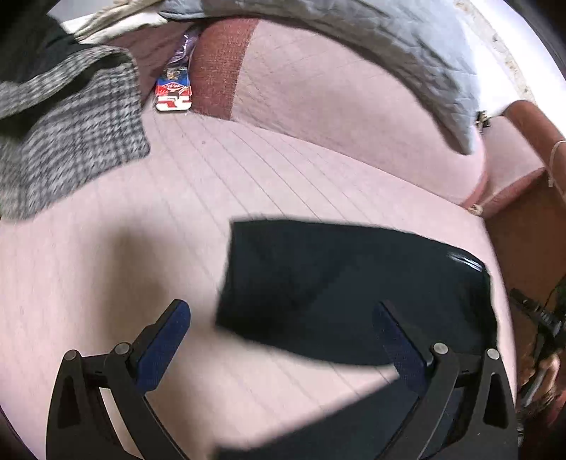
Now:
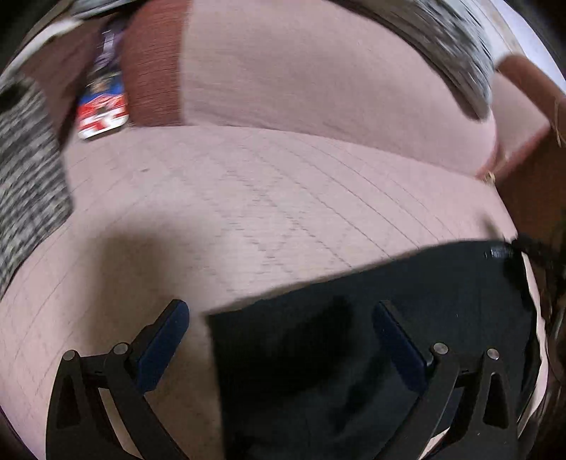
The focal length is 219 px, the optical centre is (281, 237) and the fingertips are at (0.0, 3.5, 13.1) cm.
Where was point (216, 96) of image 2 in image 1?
[255, 105]
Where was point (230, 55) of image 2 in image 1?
[269, 78]
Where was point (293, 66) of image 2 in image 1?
[311, 92]
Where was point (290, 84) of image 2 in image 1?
[306, 105]
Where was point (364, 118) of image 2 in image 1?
[358, 138]
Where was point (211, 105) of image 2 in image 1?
[251, 110]
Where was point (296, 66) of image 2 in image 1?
[313, 93]
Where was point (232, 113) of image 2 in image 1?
[264, 119]
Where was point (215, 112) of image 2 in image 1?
[253, 116]
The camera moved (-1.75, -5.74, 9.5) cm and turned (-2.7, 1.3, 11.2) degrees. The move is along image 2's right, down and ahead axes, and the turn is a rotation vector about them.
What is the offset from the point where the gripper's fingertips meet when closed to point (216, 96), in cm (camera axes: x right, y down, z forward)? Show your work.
Same point in image 1: (255, 105)
Lens distortion: too large to triangulate
Depth by eye ≈ 19.4 cm
Right of the camera ≈ -7.1 cm
Down from the camera ≈ -15.4 cm
Offset = (right, down, depth) - fingertips = (-7.1, -15.4, 19.4) - (0.0, 3.5, 13.1) = (-7.1, -18.9, 6.3) cm
Would closing now pinch that exact spot? no
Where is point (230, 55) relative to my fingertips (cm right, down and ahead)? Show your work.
Same point in image 1: (269, 78)
Lens distortion: too large to triangulate
Depth by eye ≈ 16.1 cm
Right of the camera ≈ -5.3 cm
Down from the camera ≈ -18.8 cm
Offset = (right, down, depth) - fingertips = (-5.3, -18.8, 16.1) - (0.0, 3.5, 13.1) = (-5.3, -22.3, 3.0) cm
Would closing now pinch that exact spot? no
